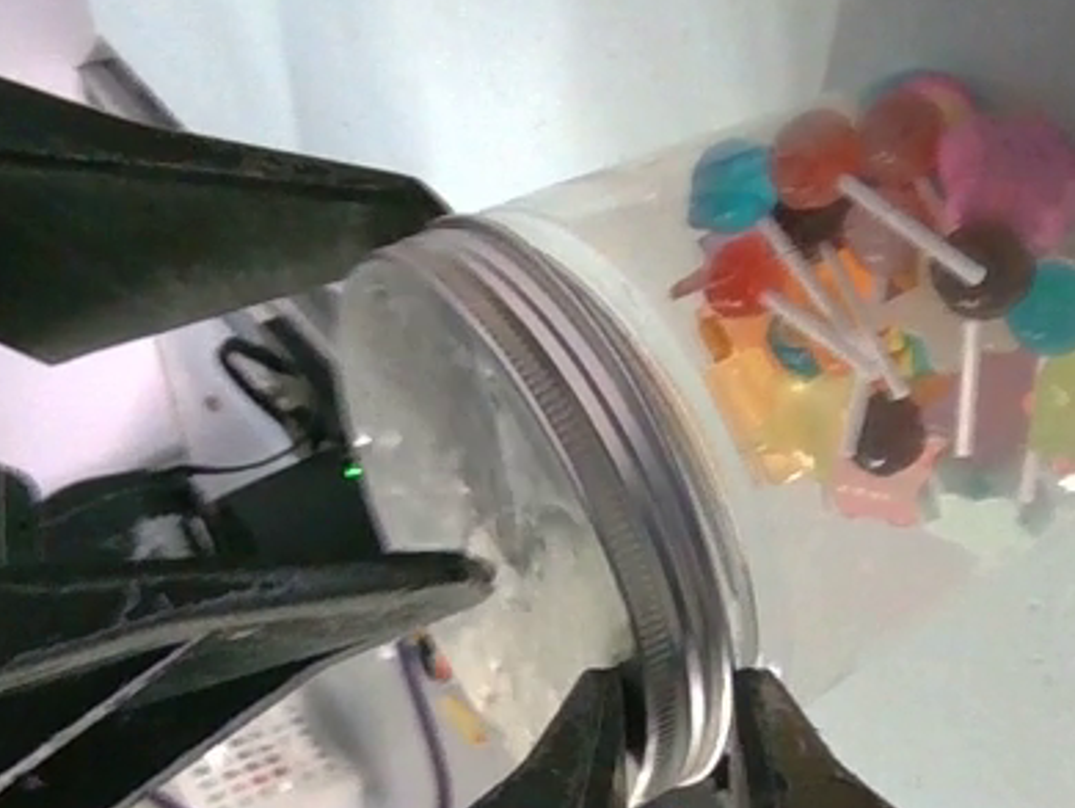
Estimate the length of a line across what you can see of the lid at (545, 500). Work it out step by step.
True span: about 7.6 cm
Edge pixels: (409, 241), (693, 780)
Apparent span = sqrt((693 - 409)^2 + (780 - 241)^2) = 609 px
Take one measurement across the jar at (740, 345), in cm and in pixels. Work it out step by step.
True span: about 7.4 cm
Edge pixels: (643, 161), (892, 634)
Apparent span = sqrt((892 - 643)^2 + (634 - 161)^2) = 535 px
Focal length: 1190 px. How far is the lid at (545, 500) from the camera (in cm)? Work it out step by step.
Distance = focal length * true span / apparent span = 1190 * 7.6 / 609 = 14.9 cm
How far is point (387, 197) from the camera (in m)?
0.170
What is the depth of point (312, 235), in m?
0.174
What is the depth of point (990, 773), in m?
0.268
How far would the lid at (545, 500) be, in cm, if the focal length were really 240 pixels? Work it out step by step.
Distance = focal length * true span / apparent span = 240 * 7.6 / 609 = 3.0 cm
